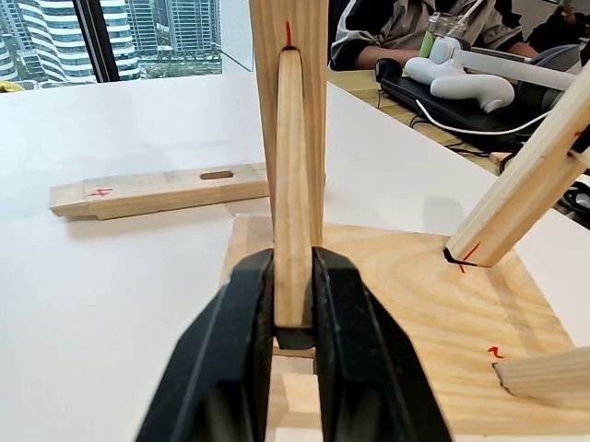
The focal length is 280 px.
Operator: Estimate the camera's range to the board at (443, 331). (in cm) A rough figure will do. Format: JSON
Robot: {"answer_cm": 17}
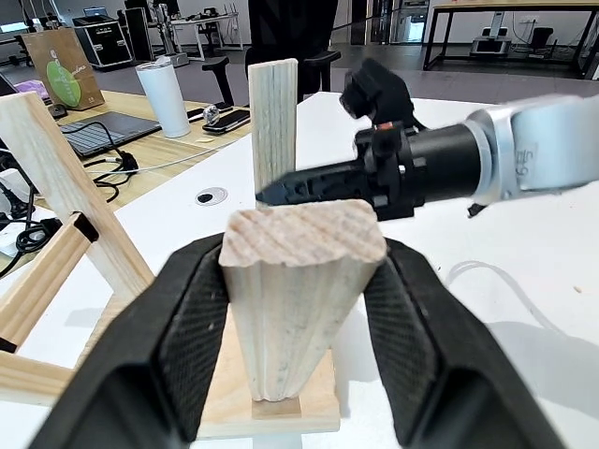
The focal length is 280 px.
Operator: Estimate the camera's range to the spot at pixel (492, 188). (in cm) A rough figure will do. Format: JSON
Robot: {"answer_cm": 17}
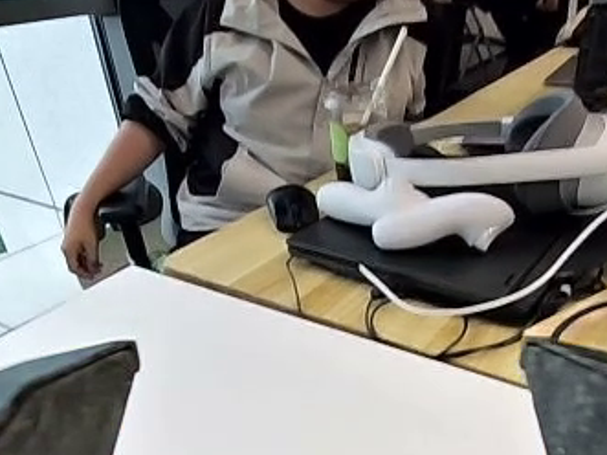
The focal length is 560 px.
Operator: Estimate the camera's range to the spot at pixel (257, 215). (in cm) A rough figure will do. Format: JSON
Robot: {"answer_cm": 73}
